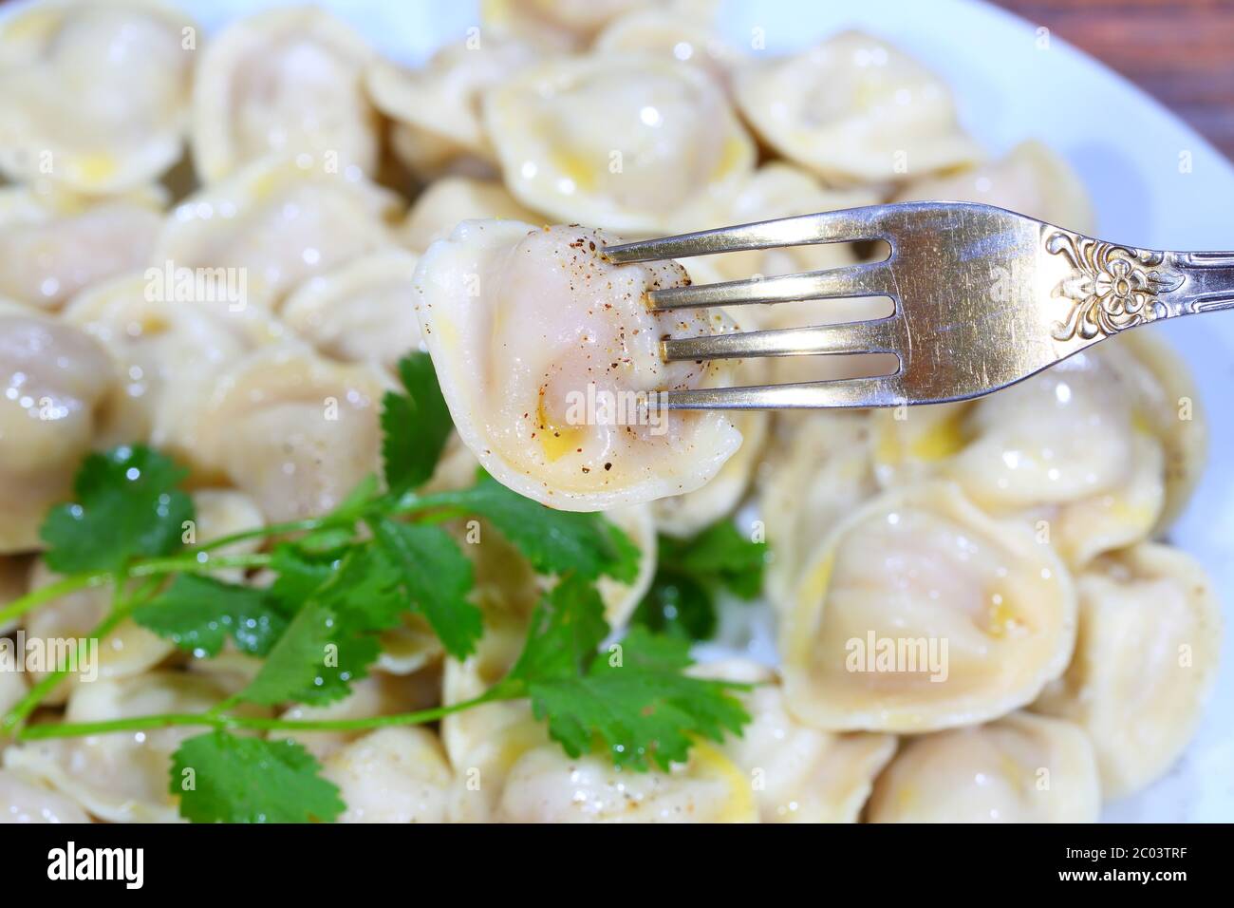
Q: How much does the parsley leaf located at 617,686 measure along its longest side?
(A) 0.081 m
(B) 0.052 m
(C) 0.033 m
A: C
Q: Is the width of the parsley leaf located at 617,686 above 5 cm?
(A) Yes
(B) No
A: B
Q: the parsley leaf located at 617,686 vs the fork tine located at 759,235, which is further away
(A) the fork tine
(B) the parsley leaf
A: B
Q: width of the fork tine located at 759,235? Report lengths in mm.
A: 3 mm
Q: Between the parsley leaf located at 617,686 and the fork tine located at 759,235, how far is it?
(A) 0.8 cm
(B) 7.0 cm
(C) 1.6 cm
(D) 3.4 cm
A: B
